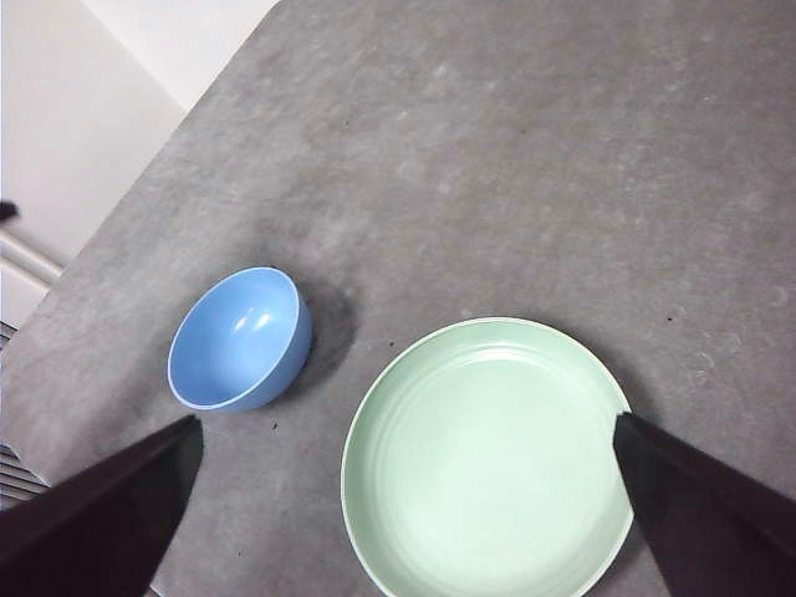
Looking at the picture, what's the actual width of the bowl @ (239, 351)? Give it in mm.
It measures about 132 mm.
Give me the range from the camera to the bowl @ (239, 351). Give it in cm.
Approximately 53.0 cm.
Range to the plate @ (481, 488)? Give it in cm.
37.2 cm or so.
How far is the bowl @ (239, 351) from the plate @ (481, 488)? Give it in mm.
Roughly 272 mm in a straight line.
